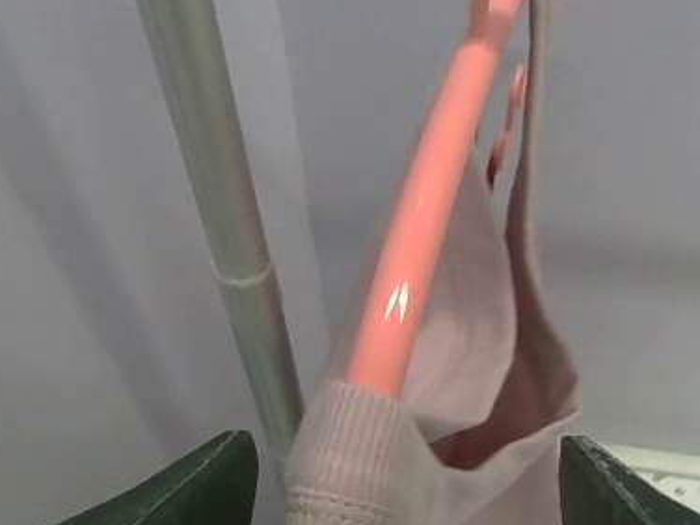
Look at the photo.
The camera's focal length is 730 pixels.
Can you tell me whether the spot at pixel (600,38) or the spot at pixel (691,261) is closer to the camera? Use a full sentence.
Answer: The nearer to the camera, of the spot at pixel (600,38) and the spot at pixel (691,261), is the spot at pixel (600,38).
Can you tell me whether the spot at pixel (633,492) or the spot at pixel (384,157) is closer to the camera? Use a full sentence.
Answer: The nearer to the camera, of the spot at pixel (633,492) and the spot at pixel (384,157), is the spot at pixel (633,492).
Can you tell me whether the spot at pixel (248,453) or the spot at pixel (650,248) is closer to the camera? Use a full sentence.
Answer: The nearer to the camera, of the spot at pixel (248,453) and the spot at pixel (650,248), is the spot at pixel (248,453).
